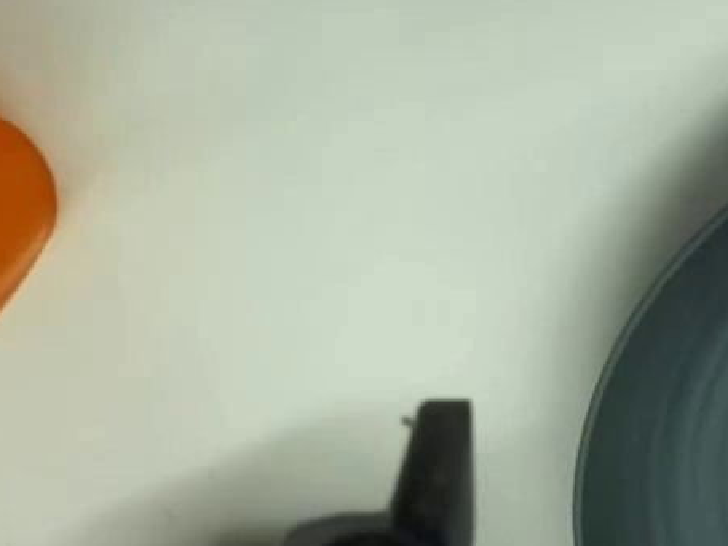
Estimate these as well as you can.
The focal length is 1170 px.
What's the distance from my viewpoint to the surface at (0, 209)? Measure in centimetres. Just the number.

33.2

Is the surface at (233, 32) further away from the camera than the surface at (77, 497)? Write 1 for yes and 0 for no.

0

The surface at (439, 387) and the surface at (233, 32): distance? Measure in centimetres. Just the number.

11.9

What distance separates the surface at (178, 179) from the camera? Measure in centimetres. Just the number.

35.5

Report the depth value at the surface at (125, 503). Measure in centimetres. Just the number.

40.2

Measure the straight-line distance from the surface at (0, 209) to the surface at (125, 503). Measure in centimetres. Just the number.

11.8

